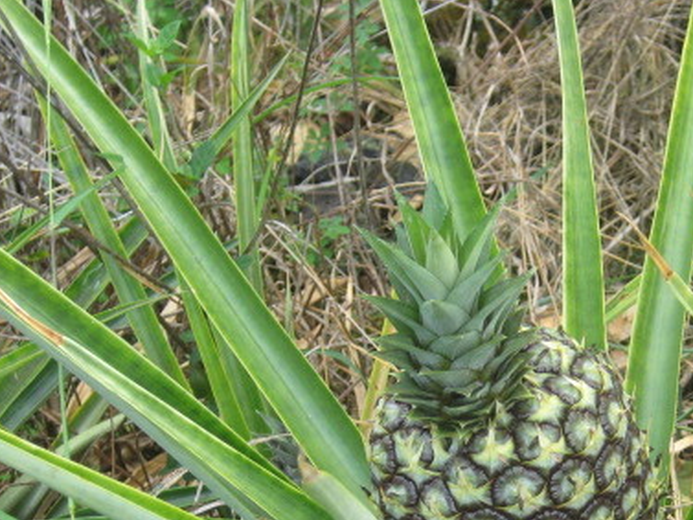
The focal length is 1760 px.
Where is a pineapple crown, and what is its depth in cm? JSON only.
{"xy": [451, 316], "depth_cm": 80.0}
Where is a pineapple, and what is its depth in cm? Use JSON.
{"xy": [511, 454], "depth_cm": 81.2}
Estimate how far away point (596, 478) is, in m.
0.827
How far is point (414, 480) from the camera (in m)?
0.824
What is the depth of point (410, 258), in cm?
80.7
